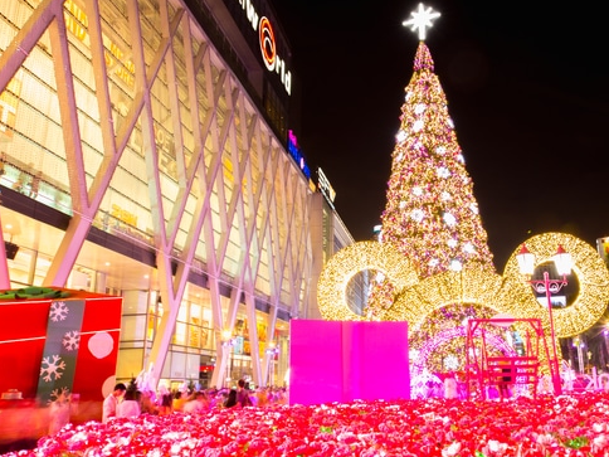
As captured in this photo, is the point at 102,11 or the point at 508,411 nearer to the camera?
the point at 508,411

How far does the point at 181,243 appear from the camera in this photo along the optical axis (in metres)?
35.5

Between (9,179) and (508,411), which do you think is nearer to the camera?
(508,411)

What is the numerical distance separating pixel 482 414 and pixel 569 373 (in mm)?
15849

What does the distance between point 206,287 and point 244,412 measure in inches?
1025

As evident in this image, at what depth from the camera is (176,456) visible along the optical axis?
15.0ft

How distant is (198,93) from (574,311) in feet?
81.3

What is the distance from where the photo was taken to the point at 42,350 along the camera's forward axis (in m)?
10.2

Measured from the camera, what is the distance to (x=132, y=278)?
30.7 metres

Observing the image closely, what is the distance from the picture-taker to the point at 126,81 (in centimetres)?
2990

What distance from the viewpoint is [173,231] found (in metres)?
27.6

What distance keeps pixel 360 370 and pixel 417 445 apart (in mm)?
7209

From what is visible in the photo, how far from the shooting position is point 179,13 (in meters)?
29.1

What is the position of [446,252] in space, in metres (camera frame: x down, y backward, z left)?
(0.88, -19.87, -5.25)

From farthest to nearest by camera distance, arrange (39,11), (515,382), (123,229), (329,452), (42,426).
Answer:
(123,229)
(39,11)
(515,382)
(42,426)
(329,452)

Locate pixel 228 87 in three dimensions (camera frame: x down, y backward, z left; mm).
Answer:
(-8319, -34541, 4188)

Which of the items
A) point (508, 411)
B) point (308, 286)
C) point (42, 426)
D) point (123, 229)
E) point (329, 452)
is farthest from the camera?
point (308, 286)

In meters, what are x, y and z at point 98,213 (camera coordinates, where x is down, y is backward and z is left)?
(-0.56, -23.41, 7.67)

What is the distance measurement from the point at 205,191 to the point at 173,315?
256 inches

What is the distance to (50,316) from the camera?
10.3 meters

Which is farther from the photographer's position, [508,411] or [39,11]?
[39,11]

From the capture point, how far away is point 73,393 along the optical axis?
33.9 ft

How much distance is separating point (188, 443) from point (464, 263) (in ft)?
54.5
